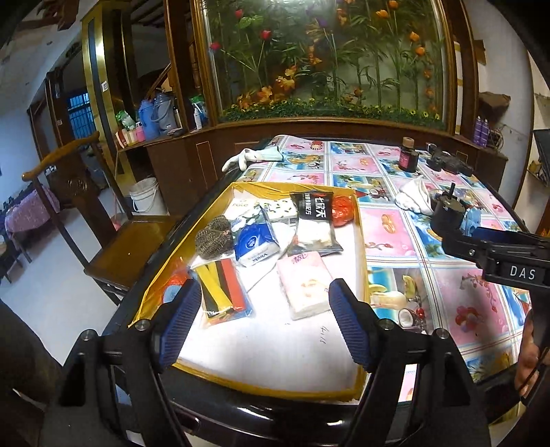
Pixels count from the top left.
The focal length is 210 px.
Question: please estimate depth for the yellow tray located at (361, 240)
Tell me briefly.
Answer: It's roughly 25.6 centimetres from the lens.

Question: distance from camera to the pink tissue pack located at (304, 285)? Tell me briefly.
Answer: Roughly 21.7 centimetres.

Question: how far the white cloth located at (414, 197) from the yellow tray located at (361, 240)
Tell me briefly.
Answer: Around 18.9 centimetres, point to point.

Question: Is the distance from the camera to the white glove located at (240, 158) smaller than the distance from the camera to the red bag located at (341, 209)?
Answer: No

Question: Which is the more distant of the white cloth located at (414, 197) and the blue tissue pack located at (256, 246)? Tell me briefly.
Answer: The white cloth is further.

Question: What's the 3D distance the white glove located at (240, 158) to the blue tissue pack located at (256, 246)? Tell me briefly.
Answer: My estimate is 36.8 centimetres.

Question: What's the distance from my viewpoint to the spot at (209, 83)? Tell me briefly.
Answer: I'd estimate 128.3 centimetres.

